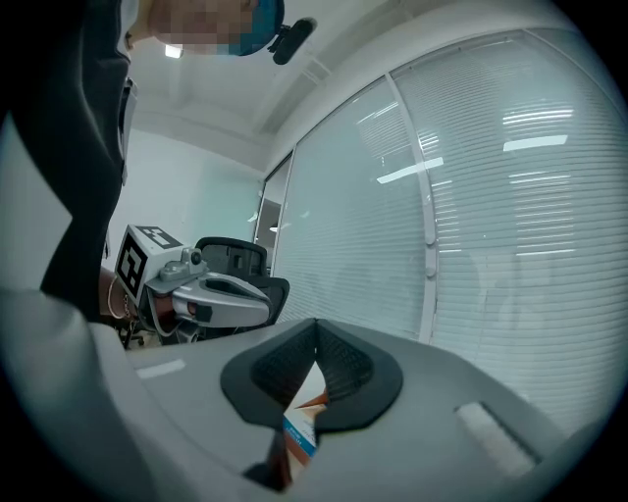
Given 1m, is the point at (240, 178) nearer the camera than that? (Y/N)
N
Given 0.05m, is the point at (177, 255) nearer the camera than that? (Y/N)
N
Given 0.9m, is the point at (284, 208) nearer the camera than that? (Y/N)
N
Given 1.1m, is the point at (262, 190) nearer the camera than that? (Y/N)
N
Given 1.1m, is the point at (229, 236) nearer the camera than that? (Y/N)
N
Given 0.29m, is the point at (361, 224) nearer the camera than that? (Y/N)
N
